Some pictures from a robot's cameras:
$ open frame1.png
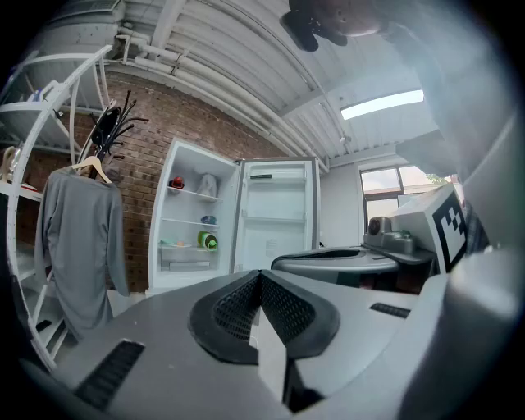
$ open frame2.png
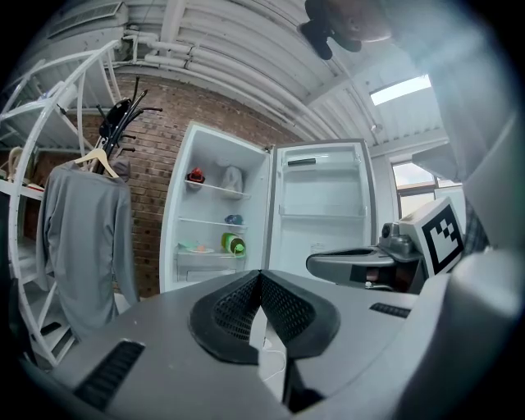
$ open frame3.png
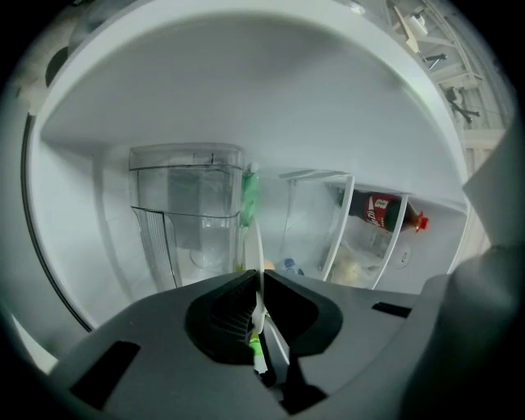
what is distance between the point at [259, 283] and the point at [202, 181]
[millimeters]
110 mm
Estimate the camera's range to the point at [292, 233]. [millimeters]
475 mm
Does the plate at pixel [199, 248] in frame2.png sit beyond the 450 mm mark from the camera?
yes
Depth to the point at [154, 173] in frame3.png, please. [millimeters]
102 mm
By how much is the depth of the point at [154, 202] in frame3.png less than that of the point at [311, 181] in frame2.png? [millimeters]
426 mm
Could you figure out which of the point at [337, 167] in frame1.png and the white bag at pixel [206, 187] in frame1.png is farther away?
the point at [337, 167] in frame1.png
